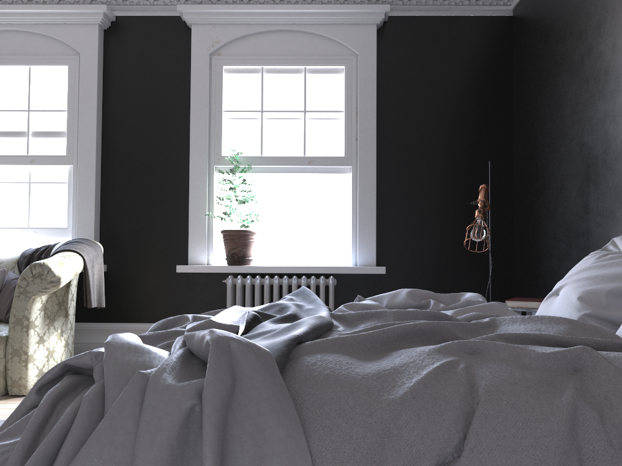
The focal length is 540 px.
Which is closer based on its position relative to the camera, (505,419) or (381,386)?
(505,419)

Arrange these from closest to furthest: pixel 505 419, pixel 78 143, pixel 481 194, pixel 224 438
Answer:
pixel 224 438 → pixel 505 419 → pixel 481 194 → pixel 78 143

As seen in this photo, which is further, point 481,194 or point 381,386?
point 481,194

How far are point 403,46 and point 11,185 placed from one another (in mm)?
4210

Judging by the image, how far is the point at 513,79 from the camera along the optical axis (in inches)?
216

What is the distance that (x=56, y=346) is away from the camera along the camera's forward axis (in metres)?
4.12

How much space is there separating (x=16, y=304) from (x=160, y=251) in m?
1.80

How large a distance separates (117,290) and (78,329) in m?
0.54

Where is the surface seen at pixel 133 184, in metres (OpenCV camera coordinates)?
(-1.80, -0.49, 5.51)

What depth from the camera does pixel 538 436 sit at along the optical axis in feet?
4.12

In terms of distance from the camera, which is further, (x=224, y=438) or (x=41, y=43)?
(x=41, y=43)

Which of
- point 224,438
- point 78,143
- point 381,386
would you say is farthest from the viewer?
point 78,143

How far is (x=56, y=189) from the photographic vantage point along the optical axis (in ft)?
18.0

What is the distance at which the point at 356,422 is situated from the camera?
1.28m

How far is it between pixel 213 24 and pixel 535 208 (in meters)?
3.57

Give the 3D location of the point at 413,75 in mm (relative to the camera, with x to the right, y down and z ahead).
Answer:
(1038, -1595, 5530)

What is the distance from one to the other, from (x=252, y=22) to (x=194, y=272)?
253 cm

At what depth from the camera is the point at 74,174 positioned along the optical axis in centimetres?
541

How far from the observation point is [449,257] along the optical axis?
17.8ft

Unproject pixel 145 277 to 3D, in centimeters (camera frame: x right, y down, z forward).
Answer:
(-167, 45, 546)

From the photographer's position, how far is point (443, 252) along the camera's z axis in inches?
214

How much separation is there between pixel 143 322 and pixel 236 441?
178 inches

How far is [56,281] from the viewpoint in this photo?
149 inches
